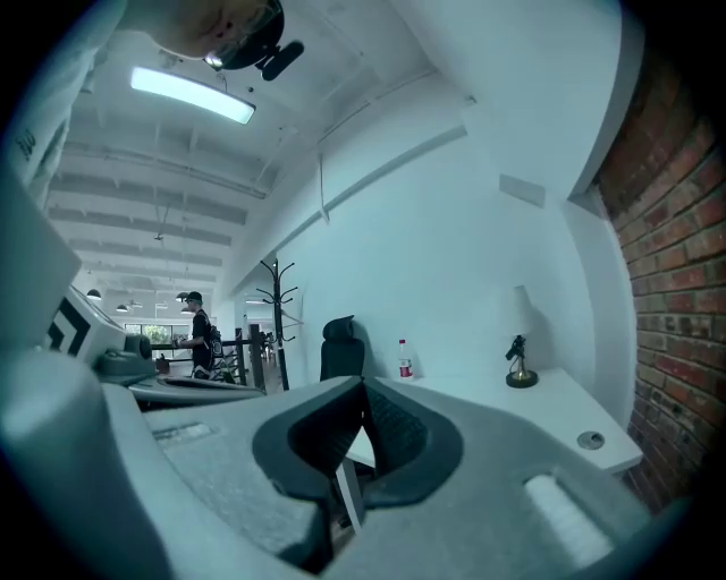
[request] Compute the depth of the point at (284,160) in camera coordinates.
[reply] Roughly 7.6ft
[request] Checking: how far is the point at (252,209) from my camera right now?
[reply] Roughly 11.1ft
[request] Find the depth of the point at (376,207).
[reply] Roughly 4.0ft
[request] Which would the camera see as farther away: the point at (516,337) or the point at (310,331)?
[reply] The point at (310,331)
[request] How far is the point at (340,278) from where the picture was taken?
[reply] Roughly 4.5ft
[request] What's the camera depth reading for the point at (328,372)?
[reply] Roughly 3.7ft
